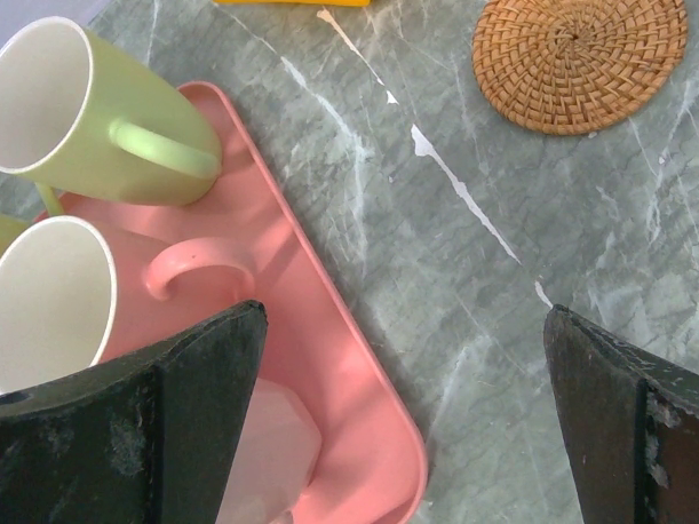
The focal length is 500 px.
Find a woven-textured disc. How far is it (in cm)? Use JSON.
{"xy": [579, 37], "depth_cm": 25.5}
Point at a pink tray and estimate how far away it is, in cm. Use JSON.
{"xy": [364, 490], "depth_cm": 25.2}
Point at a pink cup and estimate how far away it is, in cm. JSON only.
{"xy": [94, 292], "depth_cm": 25.5}
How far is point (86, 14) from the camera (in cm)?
40.0
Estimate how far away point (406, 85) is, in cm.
29.0
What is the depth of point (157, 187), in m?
0.280
